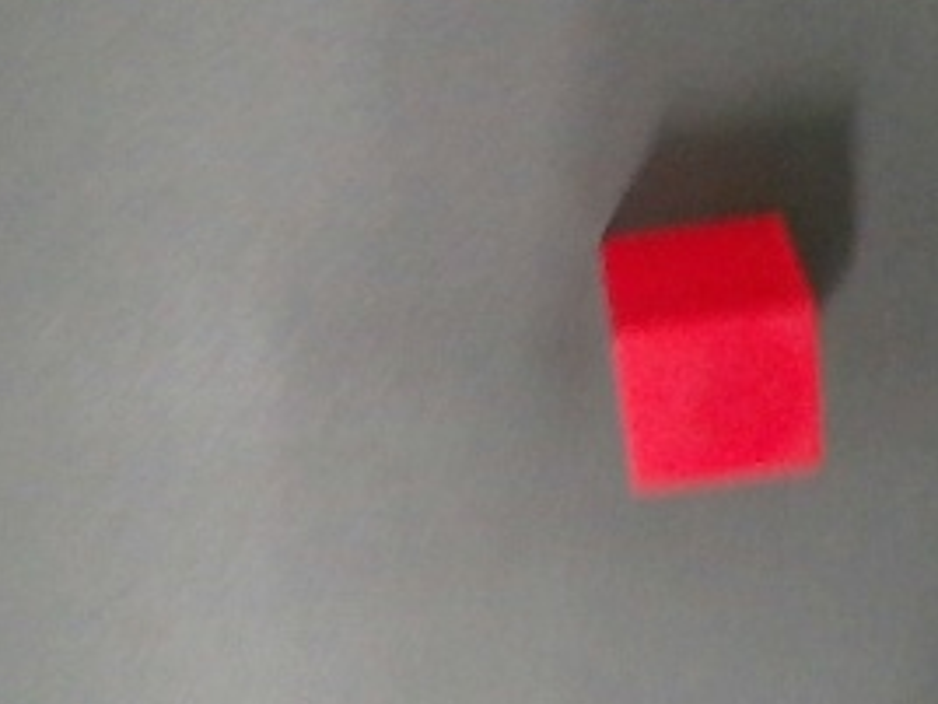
Estimate the small red cube's real width, not how big it looks in the image.
A. 69 millimeters B. 273 millimeters C. 35 millimeters D. 138 millimeters

C. 35 millimeters

length the small red cube please
A. 49 millimeters B. 103 millimeters

A. 49 millimeters

